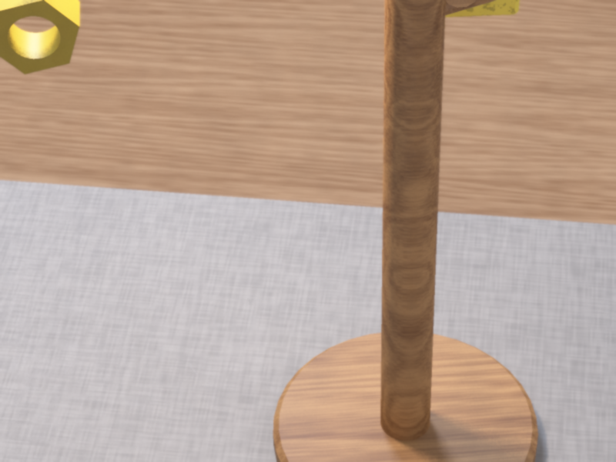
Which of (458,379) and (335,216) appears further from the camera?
(335,216)

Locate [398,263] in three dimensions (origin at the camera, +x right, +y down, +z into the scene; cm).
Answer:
(4.0, 1.5, 82.9)

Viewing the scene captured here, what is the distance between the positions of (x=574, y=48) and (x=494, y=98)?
15.3 centimetres

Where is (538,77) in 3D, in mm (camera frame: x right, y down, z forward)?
(301, -200, 2421)

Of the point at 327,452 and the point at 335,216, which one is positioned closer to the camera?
the point at 327,452

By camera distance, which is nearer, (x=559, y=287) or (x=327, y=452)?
(x=327, y=452)

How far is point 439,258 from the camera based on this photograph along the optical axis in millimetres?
1024

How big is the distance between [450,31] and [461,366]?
5.228 ft

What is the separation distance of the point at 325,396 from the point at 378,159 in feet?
4.552

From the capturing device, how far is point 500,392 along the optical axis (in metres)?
0.931

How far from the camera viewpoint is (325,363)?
3.111 feet

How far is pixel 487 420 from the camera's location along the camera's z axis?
3.010 feet

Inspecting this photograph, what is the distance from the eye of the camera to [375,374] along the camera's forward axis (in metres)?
0.942

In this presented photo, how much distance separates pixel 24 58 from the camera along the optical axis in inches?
28.76

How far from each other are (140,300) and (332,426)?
0.483 ft

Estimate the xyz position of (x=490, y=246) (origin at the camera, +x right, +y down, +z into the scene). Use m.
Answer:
(0.101, 0.009, 1.030)

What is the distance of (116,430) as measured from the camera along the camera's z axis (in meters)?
0.936

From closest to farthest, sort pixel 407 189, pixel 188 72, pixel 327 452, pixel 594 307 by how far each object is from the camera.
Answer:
1. pixel 407 189
2. pixel 327 452
3. pixel 594 307
4. pixel 188 72

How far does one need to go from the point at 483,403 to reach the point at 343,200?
1332 millimetres

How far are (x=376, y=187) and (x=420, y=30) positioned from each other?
1.528 metres

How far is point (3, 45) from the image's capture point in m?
0.725

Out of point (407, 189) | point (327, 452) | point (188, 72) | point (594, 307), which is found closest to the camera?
point (407, 189)

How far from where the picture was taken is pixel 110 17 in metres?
2.537
